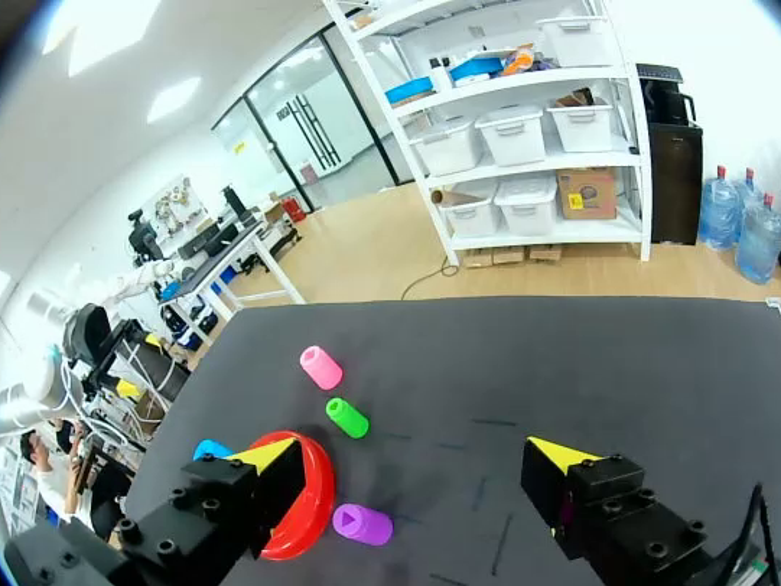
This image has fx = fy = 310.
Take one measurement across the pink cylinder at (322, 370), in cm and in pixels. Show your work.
Actual size ≈ 6.6 cm
Endpoints: (303, 351), (337, 385)
Size in the image = √((337 - 303)² + (385 - 351)²) = 48 px
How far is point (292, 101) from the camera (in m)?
2.594
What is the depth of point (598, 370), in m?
0.278
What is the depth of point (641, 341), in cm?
27.3
